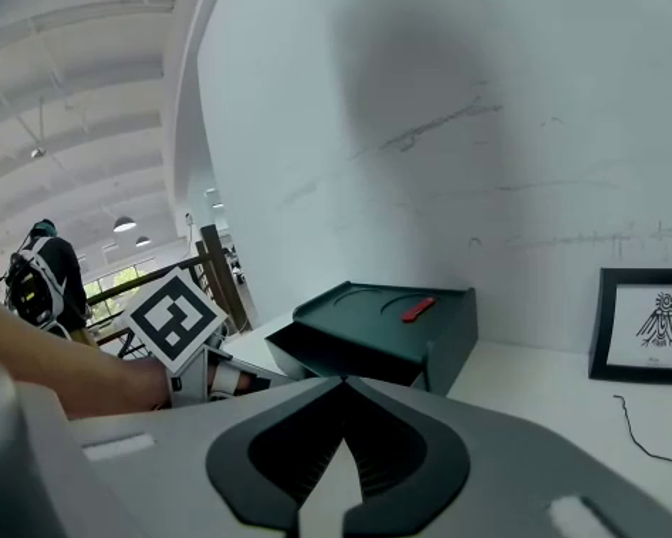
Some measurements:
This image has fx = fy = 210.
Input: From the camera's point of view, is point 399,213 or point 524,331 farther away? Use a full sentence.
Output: Depth comparison of point 524,331 and point 399,213: the farther is point 399,213.
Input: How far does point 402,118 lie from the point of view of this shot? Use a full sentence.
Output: Along the camera's viewing axis, point 402,118 is 23.9cm out.
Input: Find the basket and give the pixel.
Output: The camera can't see the basket from here.
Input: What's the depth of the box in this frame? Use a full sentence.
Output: The depth at the box is 25.5cm.
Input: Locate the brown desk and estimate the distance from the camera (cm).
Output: I'd need a view that shows the brown desk, and this one doesn't.
